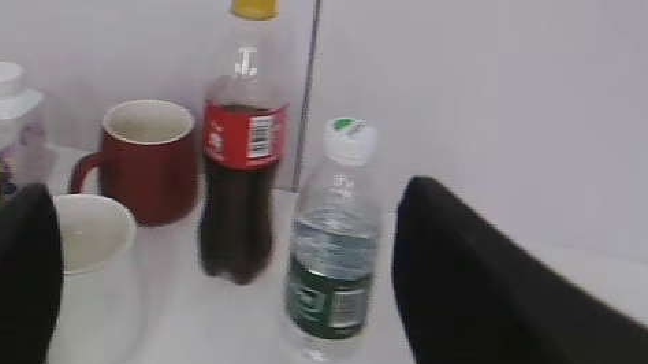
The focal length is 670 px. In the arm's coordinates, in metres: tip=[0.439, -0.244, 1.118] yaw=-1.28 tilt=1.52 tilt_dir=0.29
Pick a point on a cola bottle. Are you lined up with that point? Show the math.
Cola bottle: pixel (244, 147)
Going straight down, the gripper lands: below the picture
Error right in the picture ≈ 0.011 m
Error up in the picture ≈ 0.268 m
Picture right, in the arm's axes = (cos(yaw), sin(yaw)) = (cos(-1.28), sin(-1.28)) = (0.287, -0.958)
Picture up, in the arm's axes = (-sin(yaw), cos(yaw)) = (0.958, 0.287)
Move = error right × picture right + error up × picture up = 0.011 × (0.287, -0.958) + 0.268 × (0.958, 0.287) = (0.260, 0.066) m
Target = tip + move = (0.439, -0.244) + (0.260, 0.066) = (0.699, -0.178) m
Length of the move = √(0.260² + 0.066²) = 0.268 m
Lined up (within 0.02 m)? 0.268 ≥ 0.02, so no
